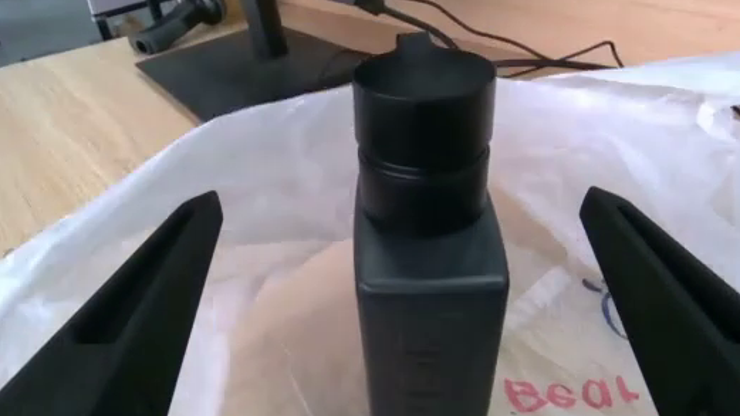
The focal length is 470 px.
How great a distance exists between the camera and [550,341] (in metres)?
0.223

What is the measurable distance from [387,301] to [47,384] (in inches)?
2.46

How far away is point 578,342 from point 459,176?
16.2 cm

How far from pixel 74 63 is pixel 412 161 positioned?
63.7 centimetres

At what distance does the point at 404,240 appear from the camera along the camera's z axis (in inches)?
4.30

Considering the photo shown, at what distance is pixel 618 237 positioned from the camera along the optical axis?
10.7cm

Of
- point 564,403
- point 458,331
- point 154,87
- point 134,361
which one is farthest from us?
point 154,87

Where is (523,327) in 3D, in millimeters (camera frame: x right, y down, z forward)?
(77, 60, 229)

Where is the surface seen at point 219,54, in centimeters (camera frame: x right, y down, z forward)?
(-17.4, -17.7, 53.6)

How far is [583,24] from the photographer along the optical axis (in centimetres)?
42.2

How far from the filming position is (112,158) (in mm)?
402

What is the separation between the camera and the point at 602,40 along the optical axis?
0.416 metres

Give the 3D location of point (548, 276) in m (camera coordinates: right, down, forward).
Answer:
(0.097, 0.037, 0.247)

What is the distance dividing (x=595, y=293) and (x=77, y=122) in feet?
1.598

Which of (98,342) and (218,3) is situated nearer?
(98,342)

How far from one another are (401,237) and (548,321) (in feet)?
0.506

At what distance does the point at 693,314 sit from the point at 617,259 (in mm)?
27

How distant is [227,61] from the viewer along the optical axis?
517 millimetres

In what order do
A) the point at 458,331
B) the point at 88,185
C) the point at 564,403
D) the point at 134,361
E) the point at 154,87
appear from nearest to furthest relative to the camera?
the point at 134,361 < the point at 458,331 < the point at 564,403 < the point at 88,185 < the point at 154,87

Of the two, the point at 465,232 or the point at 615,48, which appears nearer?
the point at 465,232

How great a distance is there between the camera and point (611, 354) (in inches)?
8.50

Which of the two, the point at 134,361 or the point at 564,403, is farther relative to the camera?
the point at 564,403

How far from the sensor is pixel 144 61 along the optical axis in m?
0.539
